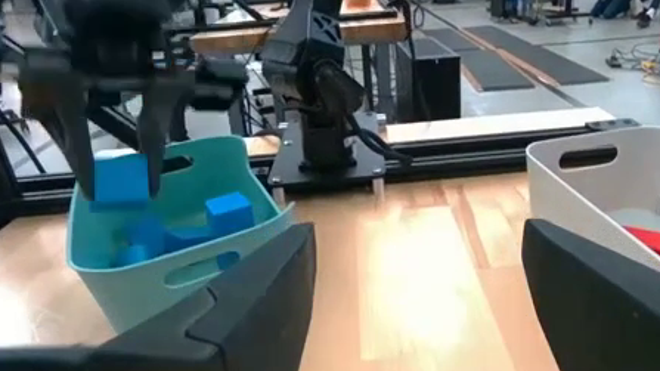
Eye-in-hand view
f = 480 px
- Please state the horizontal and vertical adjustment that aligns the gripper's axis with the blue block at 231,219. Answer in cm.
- 13.1 cm to the left / 12.5 cm down.
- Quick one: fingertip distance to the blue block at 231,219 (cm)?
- 30.1 cm.
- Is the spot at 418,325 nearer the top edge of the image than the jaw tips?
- No.
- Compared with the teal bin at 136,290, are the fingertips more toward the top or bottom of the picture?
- Top.
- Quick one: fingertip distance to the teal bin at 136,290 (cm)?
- 25.5 cm.
